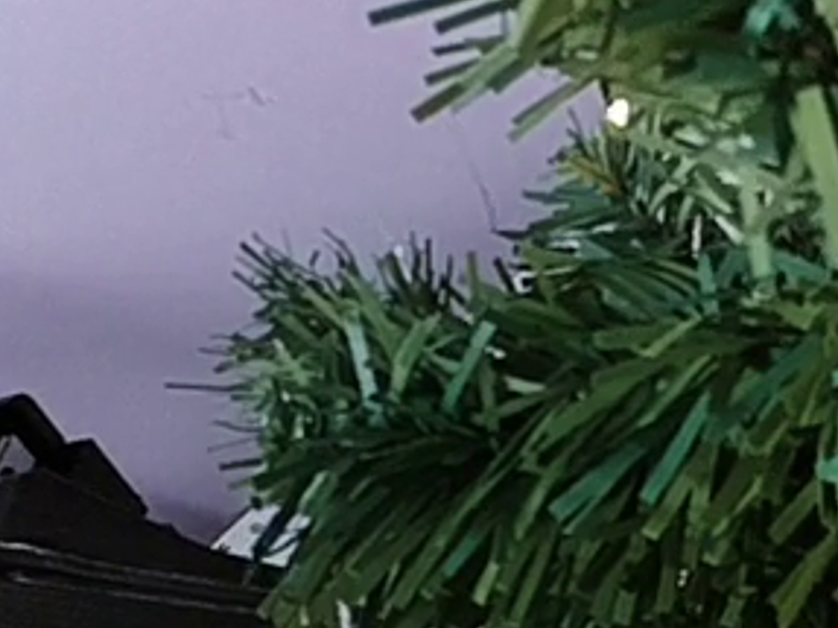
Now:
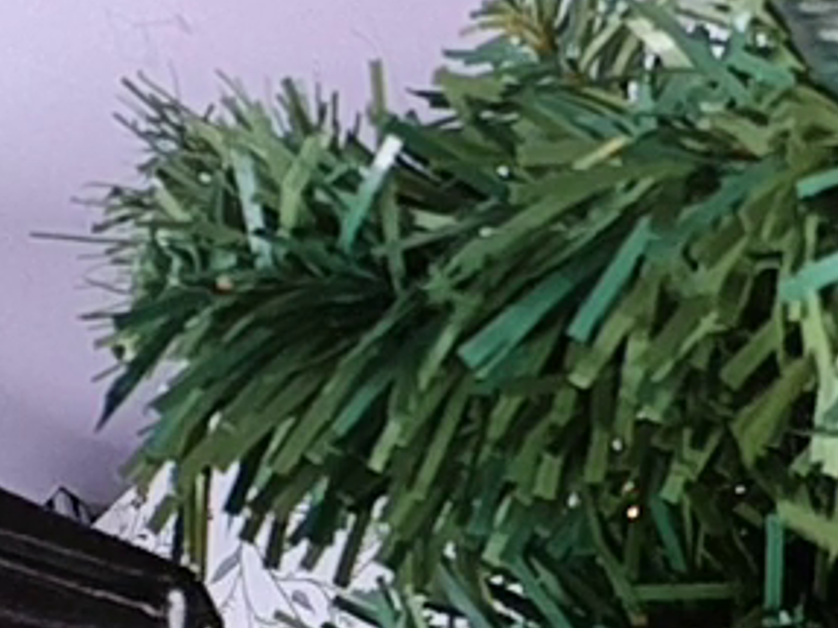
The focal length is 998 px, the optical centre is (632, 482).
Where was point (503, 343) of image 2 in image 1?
[586, 502]
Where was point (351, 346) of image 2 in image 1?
[457, 504]
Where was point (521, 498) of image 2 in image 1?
[601, 625]
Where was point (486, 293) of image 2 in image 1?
[570, 457]
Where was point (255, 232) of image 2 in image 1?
[369, 396]
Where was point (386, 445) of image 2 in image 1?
[487, 582]
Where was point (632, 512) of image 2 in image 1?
out of view
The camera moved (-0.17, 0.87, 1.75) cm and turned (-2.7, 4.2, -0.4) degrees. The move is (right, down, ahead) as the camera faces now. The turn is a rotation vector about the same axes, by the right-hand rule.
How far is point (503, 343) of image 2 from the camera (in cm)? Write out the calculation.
Match in image 1: (586, 502)
Lens distortion: small
Corrected for the turn = (586, 502) rotated by (2.7, -4.2, 0.4) degrees = (512, 454)
Disparity in y = 454 - 343 = 111 px
Pixels from centre = 454 - 482 = -28 px
Depth = (focal length * move down - pixels from centre * move ahead) / disparity = (998 * 0.87 - (-28) * 1.75) / 111 = (868.26 - (-49)) / 111 = 917.26 / 111 = 8.3 cm
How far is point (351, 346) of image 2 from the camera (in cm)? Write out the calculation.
Match in image 1: (457, 504)
Lens distortion: too large to triangulate
Depth by eye: about 8.8 cm
